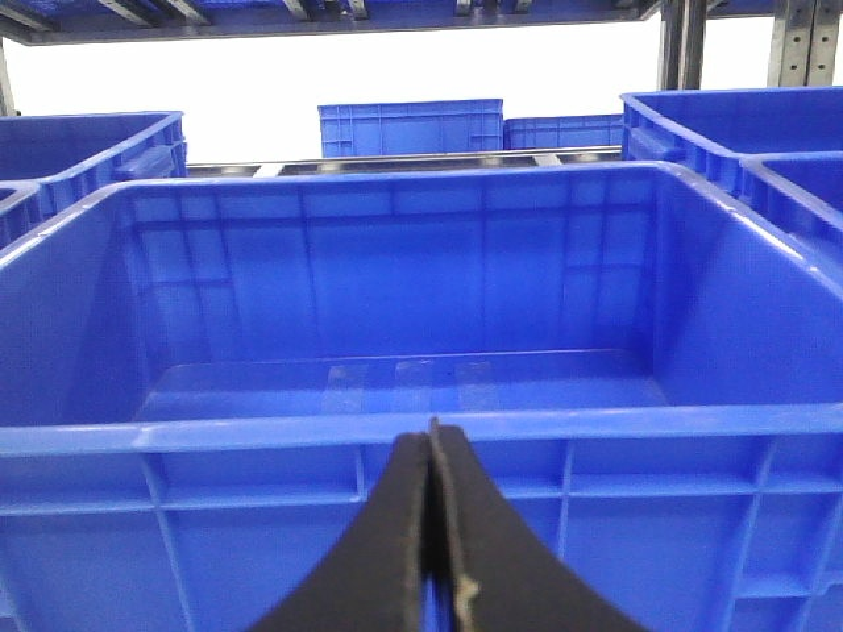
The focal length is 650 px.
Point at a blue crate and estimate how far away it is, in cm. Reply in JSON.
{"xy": [431, 125], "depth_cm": 152.8}
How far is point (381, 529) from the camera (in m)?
0.081
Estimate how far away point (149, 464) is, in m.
0.211
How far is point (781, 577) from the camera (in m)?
0.236
